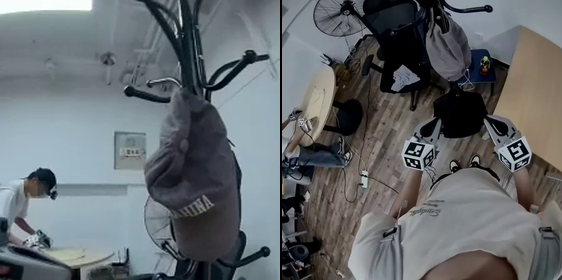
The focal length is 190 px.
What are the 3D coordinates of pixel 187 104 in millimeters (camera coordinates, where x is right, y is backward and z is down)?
(70, -286, -54)

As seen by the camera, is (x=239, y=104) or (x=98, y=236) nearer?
(x=239, y=104)

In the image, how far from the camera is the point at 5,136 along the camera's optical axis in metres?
2.487

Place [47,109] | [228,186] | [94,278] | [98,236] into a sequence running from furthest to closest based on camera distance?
[47,109], [98,236], [94,278], [228,186]

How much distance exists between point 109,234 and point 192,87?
2.489 metres

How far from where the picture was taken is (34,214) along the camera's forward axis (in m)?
2.247

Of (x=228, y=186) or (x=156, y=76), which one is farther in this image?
(x=156, y=76)

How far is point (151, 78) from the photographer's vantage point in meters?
3.057

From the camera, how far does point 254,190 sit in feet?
4.116

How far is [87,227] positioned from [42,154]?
3.944 ft

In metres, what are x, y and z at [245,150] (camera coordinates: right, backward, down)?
(0.850, -1.434, 0.044)

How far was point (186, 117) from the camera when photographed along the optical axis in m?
0.265

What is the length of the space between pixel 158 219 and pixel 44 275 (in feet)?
5.973

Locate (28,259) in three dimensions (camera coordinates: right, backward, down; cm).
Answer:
(-13.6, -17.5, 13.0)

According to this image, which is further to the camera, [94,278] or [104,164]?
[104,164]

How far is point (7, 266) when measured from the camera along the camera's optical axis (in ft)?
0.506

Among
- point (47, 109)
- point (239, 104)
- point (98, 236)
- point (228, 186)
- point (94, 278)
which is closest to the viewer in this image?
point (228, 186)

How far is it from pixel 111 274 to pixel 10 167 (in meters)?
1.978

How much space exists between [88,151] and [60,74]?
1309 mm

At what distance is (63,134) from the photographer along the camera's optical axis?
266.5cm

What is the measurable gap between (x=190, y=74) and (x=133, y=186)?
2397mm

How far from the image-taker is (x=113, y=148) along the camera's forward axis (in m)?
2.744

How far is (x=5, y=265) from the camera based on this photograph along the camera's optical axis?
155 millimetres
